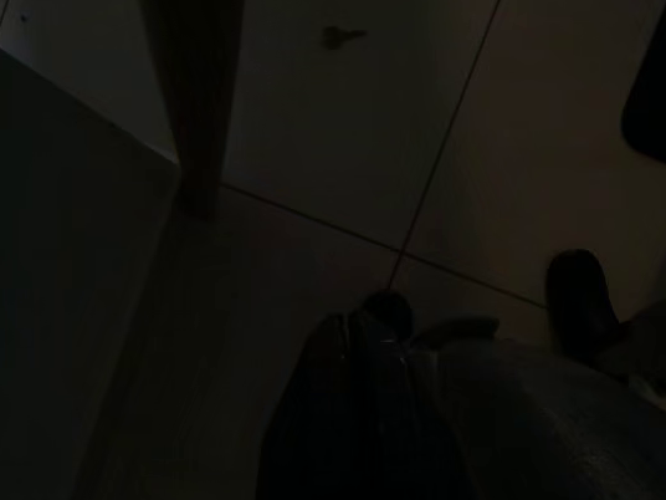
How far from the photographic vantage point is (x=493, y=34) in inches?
25.97

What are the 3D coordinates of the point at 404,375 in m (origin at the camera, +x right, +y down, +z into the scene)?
(0.012, 0.020, 0.081)

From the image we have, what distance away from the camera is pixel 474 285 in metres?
0.64

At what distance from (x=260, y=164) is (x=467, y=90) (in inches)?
11.14

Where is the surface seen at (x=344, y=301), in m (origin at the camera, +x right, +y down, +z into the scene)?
(0.015, 0.066, 0.627)

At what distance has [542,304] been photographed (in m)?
0.65

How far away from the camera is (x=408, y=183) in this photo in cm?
64.2

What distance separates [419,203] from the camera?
64.3 cm

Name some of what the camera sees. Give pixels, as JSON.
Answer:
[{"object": "tiled floor", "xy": [323, 133]}]

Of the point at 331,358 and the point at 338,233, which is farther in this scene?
the point at 338,233

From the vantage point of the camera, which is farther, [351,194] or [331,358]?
[351,194]

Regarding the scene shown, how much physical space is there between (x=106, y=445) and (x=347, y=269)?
0.37m

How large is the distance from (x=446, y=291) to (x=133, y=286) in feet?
1.24

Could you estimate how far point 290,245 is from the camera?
2.049ft

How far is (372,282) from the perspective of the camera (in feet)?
2.07

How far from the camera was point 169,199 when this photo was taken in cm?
55.7

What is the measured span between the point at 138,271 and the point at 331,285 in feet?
0.76
